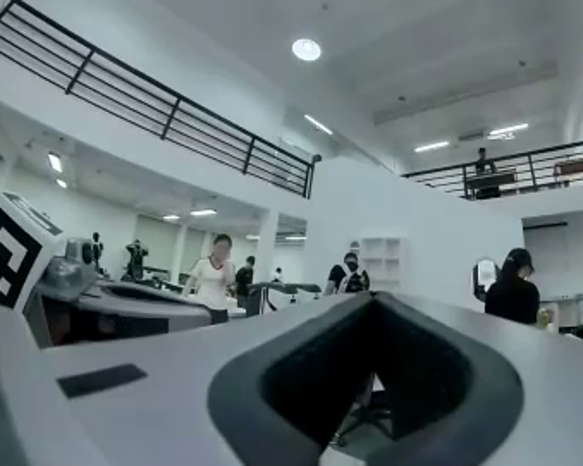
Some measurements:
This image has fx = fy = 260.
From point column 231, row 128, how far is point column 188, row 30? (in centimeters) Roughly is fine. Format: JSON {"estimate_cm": 206}
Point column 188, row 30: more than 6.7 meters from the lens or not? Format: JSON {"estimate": false}
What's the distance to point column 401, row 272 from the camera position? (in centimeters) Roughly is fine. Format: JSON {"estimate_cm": 366}
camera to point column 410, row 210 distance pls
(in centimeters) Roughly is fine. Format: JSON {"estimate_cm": 373}
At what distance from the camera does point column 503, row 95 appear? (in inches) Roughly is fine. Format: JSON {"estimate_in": 177}
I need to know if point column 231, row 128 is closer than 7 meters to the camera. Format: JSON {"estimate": true}
